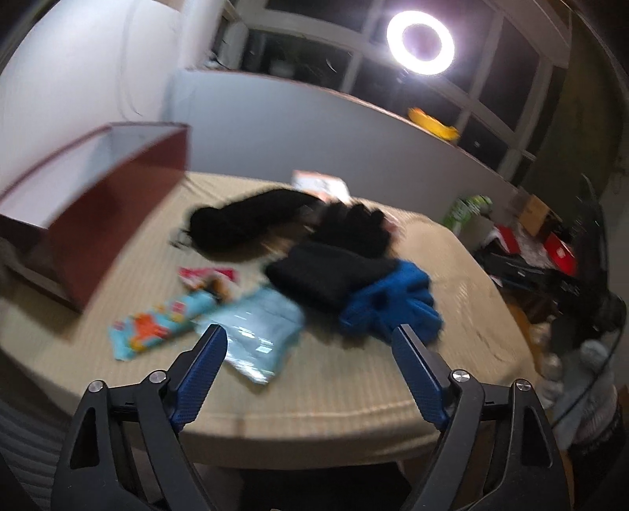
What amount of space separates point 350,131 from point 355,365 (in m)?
0.705

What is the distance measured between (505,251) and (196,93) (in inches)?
51.11

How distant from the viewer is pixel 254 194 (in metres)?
0.330

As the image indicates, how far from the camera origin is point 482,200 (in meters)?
0.800

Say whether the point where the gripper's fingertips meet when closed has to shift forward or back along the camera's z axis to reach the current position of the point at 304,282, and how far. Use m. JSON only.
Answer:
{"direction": "forward", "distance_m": 0.089}

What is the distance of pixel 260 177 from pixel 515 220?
1.268 meters

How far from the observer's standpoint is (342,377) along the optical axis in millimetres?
204

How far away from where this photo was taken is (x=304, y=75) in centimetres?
103.8

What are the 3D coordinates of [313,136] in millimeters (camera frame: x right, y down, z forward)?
(11, -394, 693)

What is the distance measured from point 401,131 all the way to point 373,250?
1.983 feet

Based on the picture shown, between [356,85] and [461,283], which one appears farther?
[356,85]

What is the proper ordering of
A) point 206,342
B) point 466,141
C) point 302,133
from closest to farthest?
point 206,342, point 302,133, point 466,141

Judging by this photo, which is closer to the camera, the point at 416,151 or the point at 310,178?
the point at 310,178

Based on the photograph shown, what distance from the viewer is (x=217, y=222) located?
10.30 inches

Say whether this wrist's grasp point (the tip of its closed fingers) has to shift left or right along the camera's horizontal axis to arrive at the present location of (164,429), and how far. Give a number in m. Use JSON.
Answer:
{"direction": "left", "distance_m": 0.041}

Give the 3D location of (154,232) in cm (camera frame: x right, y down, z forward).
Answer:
(-20.3, -3.7, 26.9)

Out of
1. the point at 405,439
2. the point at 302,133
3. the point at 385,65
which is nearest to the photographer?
the point at 405,439

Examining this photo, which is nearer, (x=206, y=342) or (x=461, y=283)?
(x=206, y=342)

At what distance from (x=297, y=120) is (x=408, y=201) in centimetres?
52.3

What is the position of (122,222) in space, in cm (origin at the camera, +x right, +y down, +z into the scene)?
(-21.1, -4.4, 21.0)

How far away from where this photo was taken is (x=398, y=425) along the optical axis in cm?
17.7

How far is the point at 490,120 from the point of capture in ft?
4.129

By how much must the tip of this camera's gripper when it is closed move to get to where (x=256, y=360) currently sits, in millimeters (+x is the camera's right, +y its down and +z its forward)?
(-43, 45, 50)

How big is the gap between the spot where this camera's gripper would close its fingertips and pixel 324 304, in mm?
88

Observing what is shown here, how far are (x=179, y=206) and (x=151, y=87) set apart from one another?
0.423 m

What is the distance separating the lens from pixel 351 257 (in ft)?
0.890

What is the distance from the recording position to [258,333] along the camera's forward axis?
0.199 m
